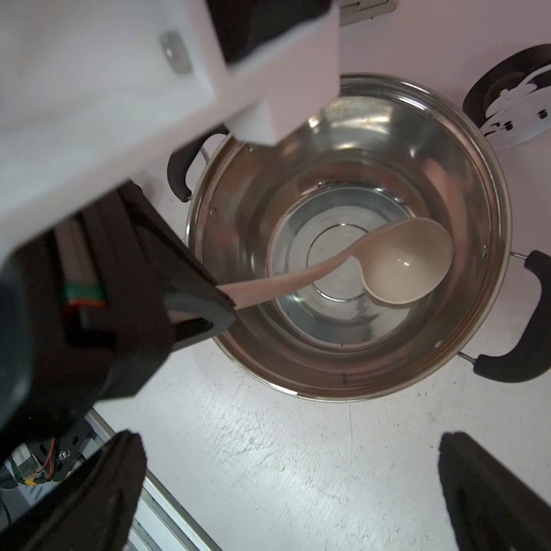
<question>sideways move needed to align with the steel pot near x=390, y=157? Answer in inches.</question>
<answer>Approximately 3.7 inches right.</answer>
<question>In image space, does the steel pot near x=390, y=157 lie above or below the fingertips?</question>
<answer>The steel pot near x=390, y=157 appears above the fingertips in the frame.</answer>
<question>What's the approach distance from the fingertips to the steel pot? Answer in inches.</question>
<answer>Roughly 10.7 inches ahead of the tips.</answer>
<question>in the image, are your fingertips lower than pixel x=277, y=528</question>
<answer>No.</answer>
